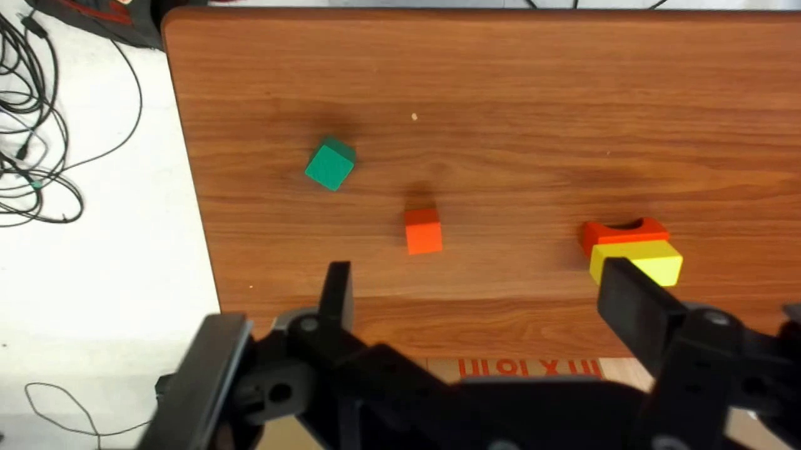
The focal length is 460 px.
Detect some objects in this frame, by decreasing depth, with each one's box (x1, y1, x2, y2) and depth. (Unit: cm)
black cable: [0, 8, 143, 228], 116.0 cm
red arch block: [581, 218, 670, 258], 40.3 cm
orange cube: [404, 208, 443, 255], 38.8 cm
green cube: [305, 137, 355, 191], 35.5 cm

